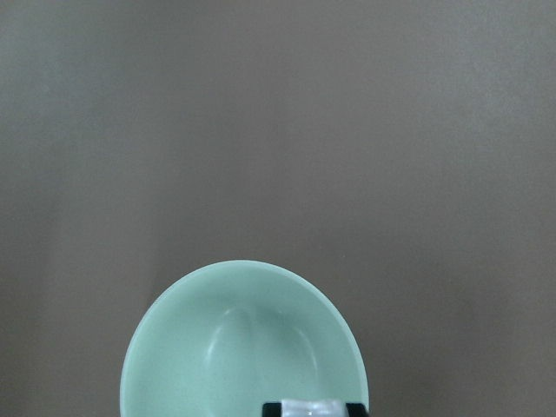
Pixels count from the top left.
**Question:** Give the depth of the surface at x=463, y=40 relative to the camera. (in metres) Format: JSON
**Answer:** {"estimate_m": 0.289}

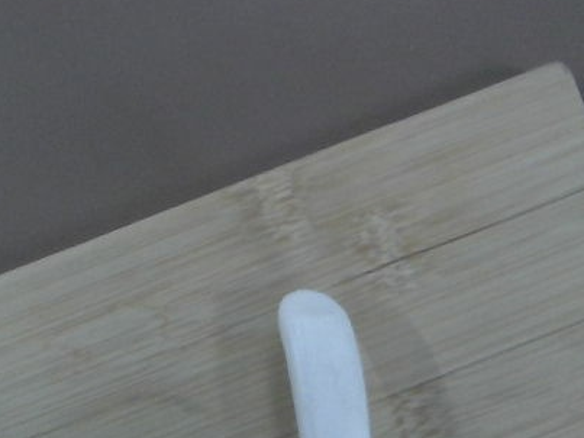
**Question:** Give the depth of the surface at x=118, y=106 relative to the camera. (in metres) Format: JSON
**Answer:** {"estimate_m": 0.192}

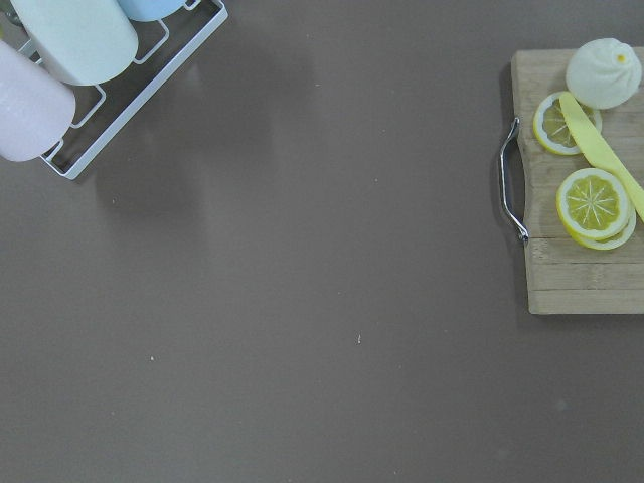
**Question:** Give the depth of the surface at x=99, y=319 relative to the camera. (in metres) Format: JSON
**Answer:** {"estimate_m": 0.425}

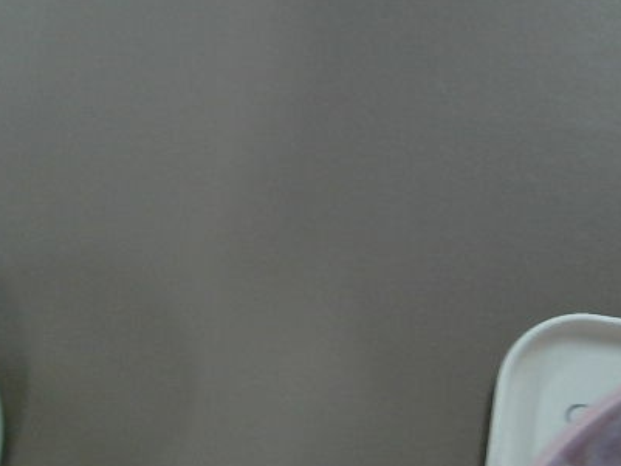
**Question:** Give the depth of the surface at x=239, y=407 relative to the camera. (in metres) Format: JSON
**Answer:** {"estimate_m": 0.326}

